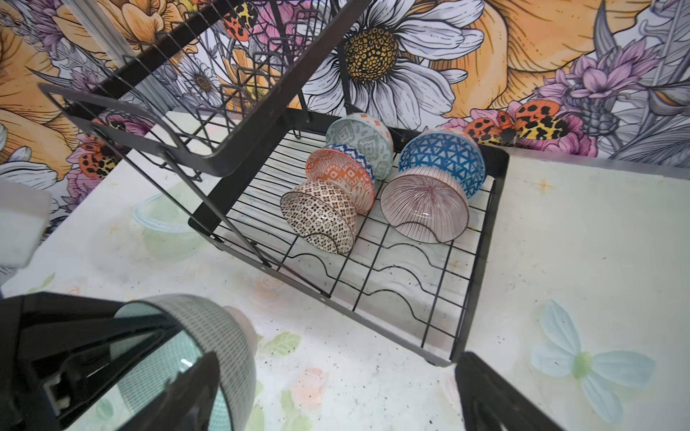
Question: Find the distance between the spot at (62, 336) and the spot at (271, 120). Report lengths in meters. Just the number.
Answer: 0.174

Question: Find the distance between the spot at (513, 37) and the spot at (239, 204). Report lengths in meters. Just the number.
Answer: 0.485

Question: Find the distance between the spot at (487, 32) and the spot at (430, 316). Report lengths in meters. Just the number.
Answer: 0.366

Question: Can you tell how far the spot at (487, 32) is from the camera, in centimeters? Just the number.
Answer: 33.0

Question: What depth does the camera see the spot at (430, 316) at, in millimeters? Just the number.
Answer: 298

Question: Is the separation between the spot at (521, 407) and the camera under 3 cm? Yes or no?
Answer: no

